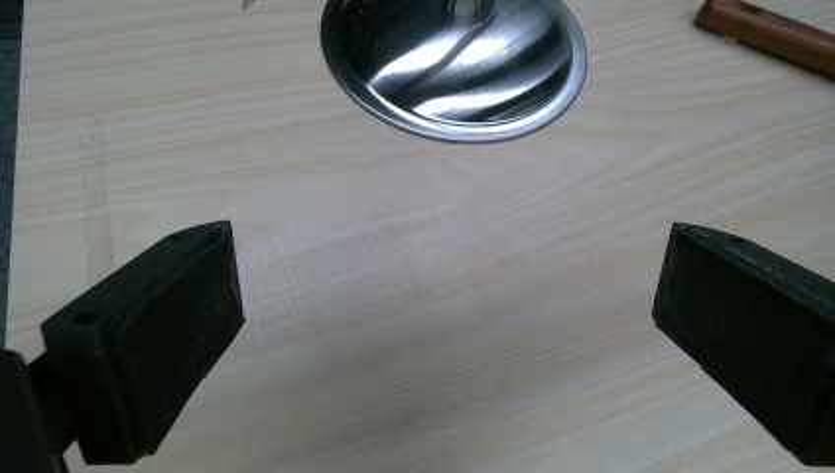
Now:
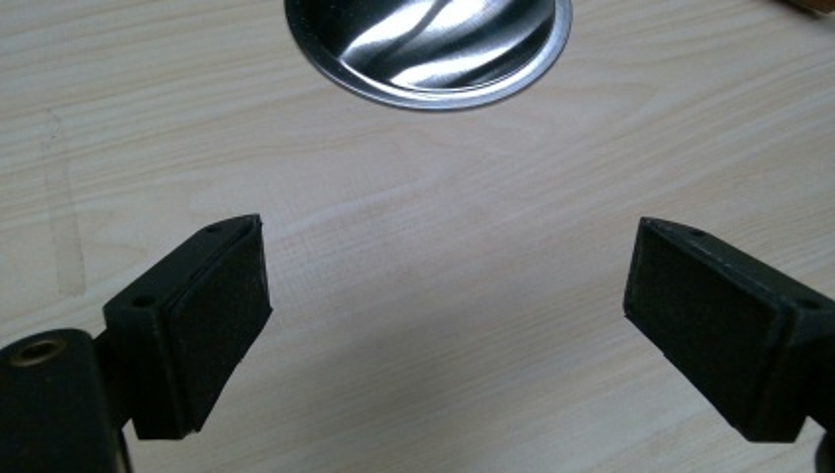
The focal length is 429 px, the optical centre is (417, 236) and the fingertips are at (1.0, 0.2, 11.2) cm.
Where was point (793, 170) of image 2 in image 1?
[788, 221]
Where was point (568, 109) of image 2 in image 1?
[581, 149]
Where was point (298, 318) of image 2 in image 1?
[317, 329]
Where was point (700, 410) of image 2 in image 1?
[700, 443]
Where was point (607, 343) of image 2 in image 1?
[612, 373]
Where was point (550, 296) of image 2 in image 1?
[560, 324]
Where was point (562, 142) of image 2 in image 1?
[575, 180]
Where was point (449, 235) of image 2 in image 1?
[467, 260]
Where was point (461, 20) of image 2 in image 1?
[484, 58]
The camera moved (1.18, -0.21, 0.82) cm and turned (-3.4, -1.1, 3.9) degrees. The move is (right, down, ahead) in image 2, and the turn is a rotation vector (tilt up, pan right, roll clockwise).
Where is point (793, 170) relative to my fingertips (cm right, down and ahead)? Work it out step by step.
Same point in image 1: (788, 221)
Lens distortion: small
With the camera's turn undone = (788, 221) rotated by (3.4, 1.1, -3.9) degrees = (802, 169)
Disparity in x = 802 - 793 = 9 px, too small to triangulate
Depth ~ 19.6 cm
Right of the camera = (x - centre x) * depth / focal length = (793 - 417) * 19.6 / 429 = 17.2 cm
Down from the camera = (y - centre y) * depth / focal length = (170 - 236) * 19.6 / 429 = -3.0 cm
From the fingertips = (right, down, depth) - fingertips = (17.2, -3.0, 19.6) - (1.0, 0.2, 11.2) = (16.2, -3.2, 8.4) cm
Is that point where the fingertips would close? no
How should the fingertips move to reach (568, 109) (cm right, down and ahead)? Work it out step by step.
Same point in image 1: (581, 149)
Lens distortion: small
With the camera's turn undone = (581, 149) rotated by (3.4, 1.1, -3.9) degrees = (586, 110)
Disparity in x = 586 - 568 = 18 px
Pixels from centre = 586 - 417 = 169 px
Depth = (focal length * move right - pixels from centre * move ahead) / disparity = (429 * 1.18 - 169 * 0.82) / 18 = (506.22 - 138.58) / 18 = 367.64 / 18 = 20.4 cm
Right of the camera = (x - centre x) * depth / focal length = (568 - 417) * 20.4 / 429 = 7.2 cm
Down from the camera = (y - centre y) * depth / focal length = (109 - 236) * 20.4 / 429 = -6.0 cm
From the fingertips = (right, down, depth) - fingertips = (7.2, -6.0, 20.4) - (1.0, 0.2, 11.2) = (6.2, -6.2, 9.2) cm
Is that point where the fingertips would close? no
